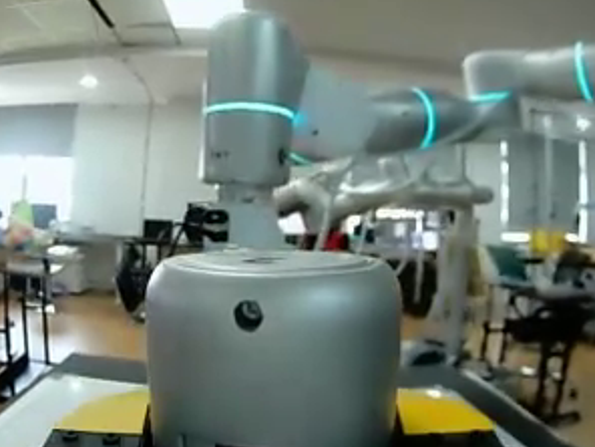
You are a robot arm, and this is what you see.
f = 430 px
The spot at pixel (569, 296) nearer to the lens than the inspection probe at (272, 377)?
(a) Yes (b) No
(b)
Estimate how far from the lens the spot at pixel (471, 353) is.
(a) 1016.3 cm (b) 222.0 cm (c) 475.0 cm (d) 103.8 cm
(b)
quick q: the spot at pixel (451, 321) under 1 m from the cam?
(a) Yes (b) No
(b)
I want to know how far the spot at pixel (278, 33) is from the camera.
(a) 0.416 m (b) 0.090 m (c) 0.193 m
(a)
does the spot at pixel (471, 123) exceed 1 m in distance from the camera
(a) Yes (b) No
(b)
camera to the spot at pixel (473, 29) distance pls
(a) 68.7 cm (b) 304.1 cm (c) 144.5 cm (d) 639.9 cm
(b)
